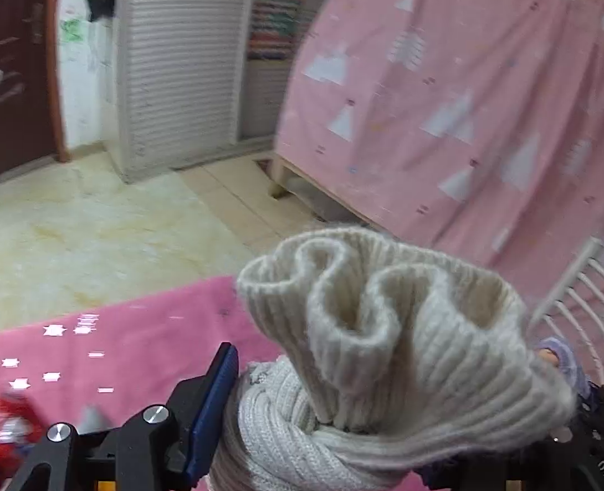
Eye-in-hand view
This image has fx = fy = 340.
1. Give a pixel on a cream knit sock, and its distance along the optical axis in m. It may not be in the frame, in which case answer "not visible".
(363, 374), 0.06m
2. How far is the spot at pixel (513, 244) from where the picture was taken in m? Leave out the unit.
1.02
